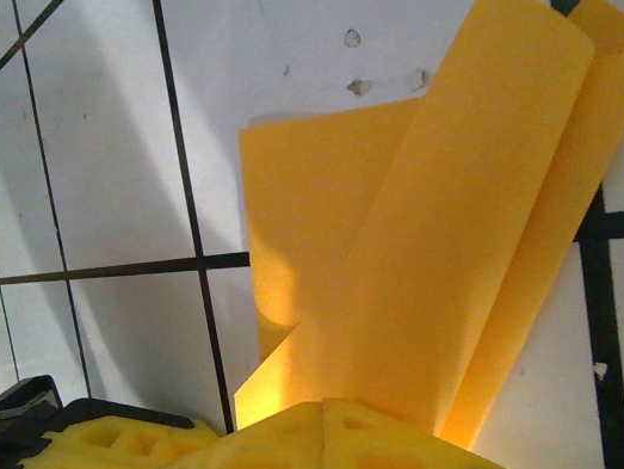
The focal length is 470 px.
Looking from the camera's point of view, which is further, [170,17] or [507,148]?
[170,17]

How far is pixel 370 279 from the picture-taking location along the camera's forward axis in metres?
0.091

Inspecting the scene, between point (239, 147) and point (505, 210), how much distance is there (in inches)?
2.68

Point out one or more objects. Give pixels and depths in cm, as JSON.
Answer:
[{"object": "plane", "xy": [455, 226], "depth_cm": 8.1}]

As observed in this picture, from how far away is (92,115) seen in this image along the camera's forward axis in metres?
0.167

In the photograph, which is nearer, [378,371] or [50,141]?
[378,371]

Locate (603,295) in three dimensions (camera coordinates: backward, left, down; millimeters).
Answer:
(-70, -44, 9)

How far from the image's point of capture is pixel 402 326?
8.8 cm

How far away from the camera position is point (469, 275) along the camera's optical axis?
80 mm

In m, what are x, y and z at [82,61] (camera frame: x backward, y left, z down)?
(-0.167, 0.081, -0.061)

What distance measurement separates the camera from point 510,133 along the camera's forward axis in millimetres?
74

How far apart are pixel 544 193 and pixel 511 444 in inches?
1.76

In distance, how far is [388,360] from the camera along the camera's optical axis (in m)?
0.091

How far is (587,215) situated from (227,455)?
0.065 metres

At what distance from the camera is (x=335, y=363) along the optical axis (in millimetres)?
99

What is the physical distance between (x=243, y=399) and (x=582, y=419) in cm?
7.6

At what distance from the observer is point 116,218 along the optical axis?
0.166 meters

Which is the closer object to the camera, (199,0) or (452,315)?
(452,315)
